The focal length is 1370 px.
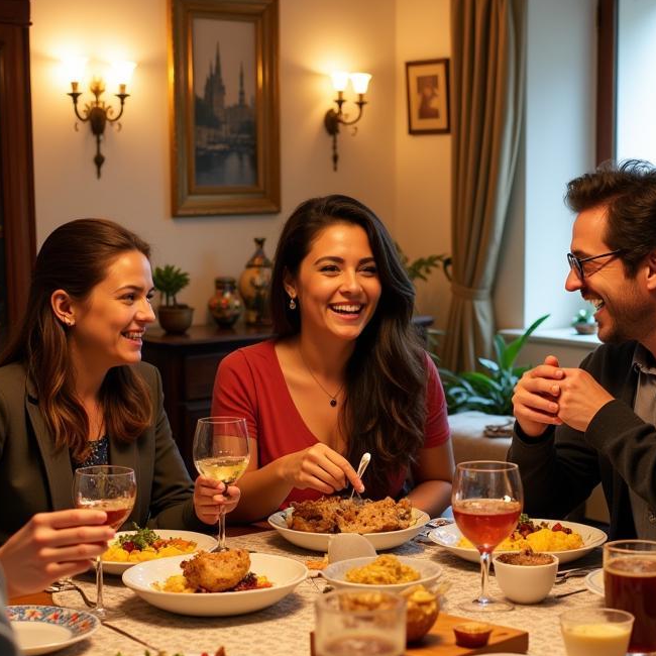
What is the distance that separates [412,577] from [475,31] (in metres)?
4.56

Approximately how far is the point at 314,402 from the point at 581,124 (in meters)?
3.73

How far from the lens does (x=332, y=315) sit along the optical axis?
3083mm

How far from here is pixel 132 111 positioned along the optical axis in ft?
19.6

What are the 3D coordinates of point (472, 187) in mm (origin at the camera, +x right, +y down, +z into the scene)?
(667, -647, 6297)

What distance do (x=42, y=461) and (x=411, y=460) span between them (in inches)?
34.0

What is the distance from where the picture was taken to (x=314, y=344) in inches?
125

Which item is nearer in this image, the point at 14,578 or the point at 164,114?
the point at 14,578

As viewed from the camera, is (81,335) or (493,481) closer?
(493,481)

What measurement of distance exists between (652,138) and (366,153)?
4.65 feet

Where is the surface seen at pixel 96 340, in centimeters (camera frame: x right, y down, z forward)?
(-47, 3, 280)

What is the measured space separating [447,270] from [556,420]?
13.4 feet

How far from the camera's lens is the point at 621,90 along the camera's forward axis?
21.0 ft

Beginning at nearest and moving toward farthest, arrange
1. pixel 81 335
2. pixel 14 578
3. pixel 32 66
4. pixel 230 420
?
pixel 14 578 → pixel 230 420 → pixel 81 335 → pixel 32 66

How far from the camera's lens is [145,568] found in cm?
216

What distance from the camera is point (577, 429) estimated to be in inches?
101

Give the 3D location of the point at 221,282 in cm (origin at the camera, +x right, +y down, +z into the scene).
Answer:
(-47, -20, 603)

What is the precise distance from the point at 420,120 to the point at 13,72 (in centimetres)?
238

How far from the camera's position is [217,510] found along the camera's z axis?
2423 mm

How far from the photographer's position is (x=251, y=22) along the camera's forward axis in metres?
6.33

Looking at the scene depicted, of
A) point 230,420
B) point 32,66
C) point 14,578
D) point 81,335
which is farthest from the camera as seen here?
point 32,66

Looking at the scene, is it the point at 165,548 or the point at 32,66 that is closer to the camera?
the point at 165,548

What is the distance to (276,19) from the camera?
252 inches
